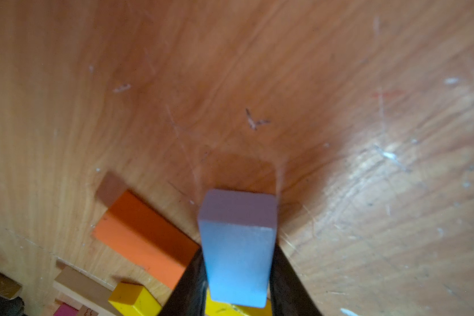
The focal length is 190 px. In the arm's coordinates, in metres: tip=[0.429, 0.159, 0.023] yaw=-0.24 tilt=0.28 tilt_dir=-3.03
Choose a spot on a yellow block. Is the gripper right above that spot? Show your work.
Yellow block: at (132, 298)
Going straight down, the gripper lands at: (240, 256)
Error right in the image ≈ -0.092 m
Error up in the image ≈ -0.091 m
Image right, in the arm's axes = (cos(yaw), sin(yaw)) = (cos(-0.24), sin(-0.24)) = (0.971, -0.238)
Image up, in the arm's axes = (-sin(yaw), cos(yaw)) = (0.238, 0.971)
Move = error right × image right + error up × image up = -0.092 × (0.971, -0.238) + (-0.091) × (0.238, 0.971) = (-0.111, -0.066) m
Goal = tip + move = (0.429, 0.159) + (-0.111, -0.066) = (0.318, 0.093) m
Length of the move = √((-0.111)² + (-0.066)²) = 0.129 m
Lined up (within 0.02 m)? 0.129 ≥ 0.02, so no
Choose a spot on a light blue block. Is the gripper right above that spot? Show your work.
Light blue block: at (238, 216)
Going straight down, the gripper lands at: (240, 256)
Error right in the image ≈ 0.001 m
Error up in the image ≈ 0.035 m
Image right, in the arm's axes = (cos(yaw), sin(yaw)) = (cos(-0.24), sin(-0.24)) = (0.971, -0.238)
Image up, in the arm's axes = (-sin(yaw), cos(yaw)) = (0.238, 0.971)
Move = error right × image right + error up × image up = 0.001 × (0.971, -0.238) + 0.035 × (0.238, 0.971) = (0.009, 0.034) m
Goal = tip + move = (0.429, 0.159) + (0.009, 0.034) = (0.438, 0.193) m
Length of the move = √(0.009² + 0.034²) = 0.035 m
Lined up (within 0.02 m)? 0.035 ≥ 0.02, so no
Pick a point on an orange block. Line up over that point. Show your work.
Orange block: at (132, 228)
Going straight down, the gripper lands at: (240, 256)
Error right in the image ≈ -0.052 m
Error up in the image ≈ 0.012 m
Image right, in the arm's axes = (cos(yaw), sin(yaw)) = (cos(-0.24), sin(-0.24)) = (0.971, -0.238)
Image up, in the arm's axes = (-sin(yaw), cos(yaw)) = (0.238, 0.971)
Move = error right × image right + error up × image up = -0.052 × (0.971, -0.238) + 0.012 × (0.238, 0.971) = (-0.048, 0.024) m
Goal = tip + move = (0.429, 0.159) + (-0.048, 0.024) = (0.381, 0.183) m
Length of the move = √((-0.048)² + 0.024²) = 0.054 m
Already lined up (within 0.02 m)? 0.054 ≥ 0.02, so no
